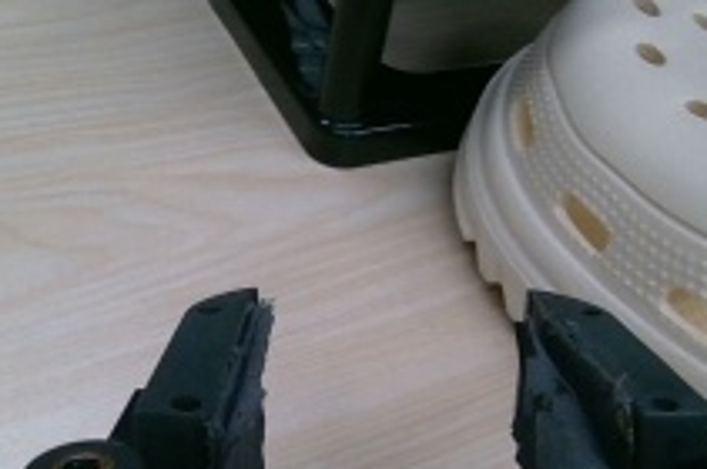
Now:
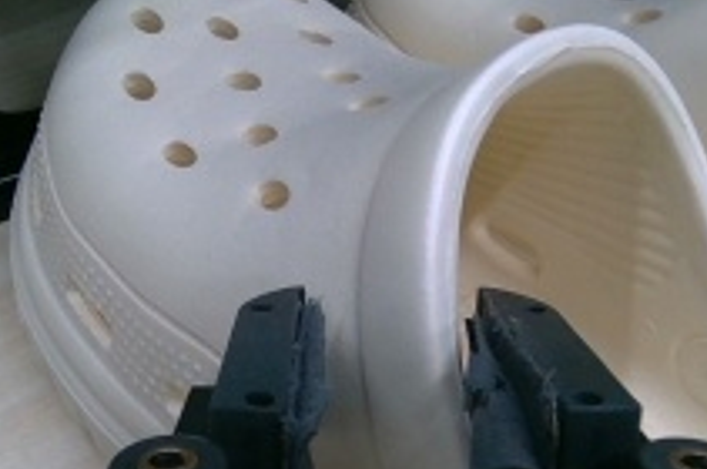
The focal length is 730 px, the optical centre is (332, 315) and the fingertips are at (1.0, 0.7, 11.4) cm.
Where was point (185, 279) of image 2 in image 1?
out of view
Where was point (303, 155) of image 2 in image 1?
out of view
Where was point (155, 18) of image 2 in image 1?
[652, 5]
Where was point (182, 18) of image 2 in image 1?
[673, 9]
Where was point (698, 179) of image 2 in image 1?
out of view
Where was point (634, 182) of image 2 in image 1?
out of view
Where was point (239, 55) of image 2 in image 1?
out of view
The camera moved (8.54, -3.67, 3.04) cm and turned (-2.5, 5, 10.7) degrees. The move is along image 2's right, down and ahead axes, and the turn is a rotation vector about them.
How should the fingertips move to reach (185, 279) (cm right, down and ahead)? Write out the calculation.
Same point in image 1: out of view, so can't triangulate
Depth by eye ≈ 11.7 cm
Right of the camera = (x − centre x) × depth ÷ focal length = (185 − 332) × 11.7 ÷ 730 = -2.4 cm
Down from the camera = (y − centre y) × depth ÷ focal length = (279 − 315) × 11.7 ÷ 730 = -0.6 cm
From the fingertips = (right, down, depth) − fingertips = (-2.4, -0.6, 11.7) − (1.0, 0.7, 11.4) = (-3.4, -1.3, 0.3) cm
Between the fingers? maybe
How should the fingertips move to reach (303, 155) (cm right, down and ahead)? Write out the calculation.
Same point in image 1: out of view, so can't triangulate
Depth by eye ≈ 10.7 cm
Right of the camera = (x − centre x) × depth ÷ focal length = (303 − 332) × 10.7 ÷ 730 = -0.4 cm
Down from the camera = (y − centre y) × depth ÷ focal length = (155 − 315) × 10.7 ÷ 730 = -2.3 cm
From the fingertips = (right, down, depth) − fingertips = (-0.4, -2.3, 10.7) − (1.0, 0.7, 11.4) = (-1.4, -3.0, -0.7) cm
Between the fingers? no
